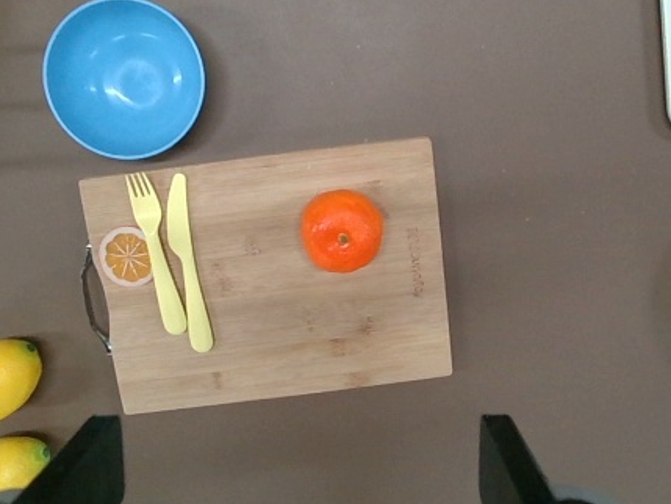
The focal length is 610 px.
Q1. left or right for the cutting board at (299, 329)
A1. left

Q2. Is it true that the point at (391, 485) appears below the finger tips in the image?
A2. yes

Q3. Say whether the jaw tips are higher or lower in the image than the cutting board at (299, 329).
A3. lower

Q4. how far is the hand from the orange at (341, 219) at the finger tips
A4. 35.0cm

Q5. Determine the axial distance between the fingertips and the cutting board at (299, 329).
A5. 41.6cm

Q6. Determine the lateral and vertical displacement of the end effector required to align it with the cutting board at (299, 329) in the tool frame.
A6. left by 3.1cm; down by 10.1cm

